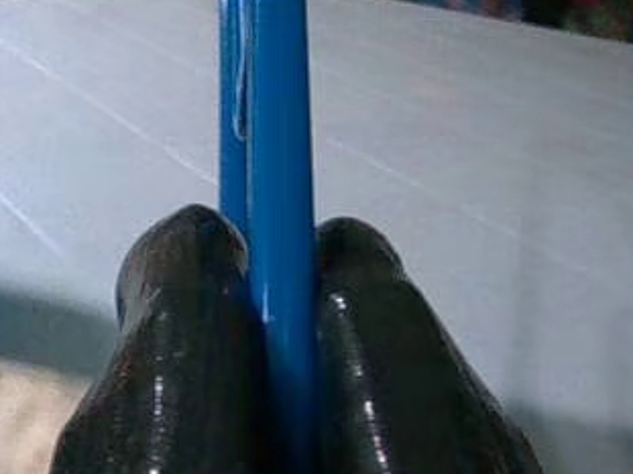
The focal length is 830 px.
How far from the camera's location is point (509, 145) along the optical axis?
1.713 ft

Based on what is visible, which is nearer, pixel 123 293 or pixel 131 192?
pixel 123 293

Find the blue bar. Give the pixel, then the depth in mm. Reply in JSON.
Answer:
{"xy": [271, 11], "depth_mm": 92}

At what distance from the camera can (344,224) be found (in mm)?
89

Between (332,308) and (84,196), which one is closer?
(332,308)

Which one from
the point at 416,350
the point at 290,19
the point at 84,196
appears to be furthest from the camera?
the point at 84,196

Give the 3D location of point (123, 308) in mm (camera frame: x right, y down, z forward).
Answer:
(-20, 7, 82)

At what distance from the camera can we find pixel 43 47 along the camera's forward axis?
0.53 metres

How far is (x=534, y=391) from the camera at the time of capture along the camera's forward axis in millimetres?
308

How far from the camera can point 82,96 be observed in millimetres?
461

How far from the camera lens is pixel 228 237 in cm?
8.5

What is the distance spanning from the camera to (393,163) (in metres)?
0.46

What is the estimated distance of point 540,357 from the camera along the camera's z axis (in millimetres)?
324

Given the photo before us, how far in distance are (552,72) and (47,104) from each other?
591 millimetres

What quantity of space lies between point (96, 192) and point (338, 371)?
12.24 inches

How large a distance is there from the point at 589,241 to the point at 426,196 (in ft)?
0.26

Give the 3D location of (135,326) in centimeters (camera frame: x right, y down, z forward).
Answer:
(-1.6, 0.8, 7.0)

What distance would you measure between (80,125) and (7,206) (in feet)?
0.34
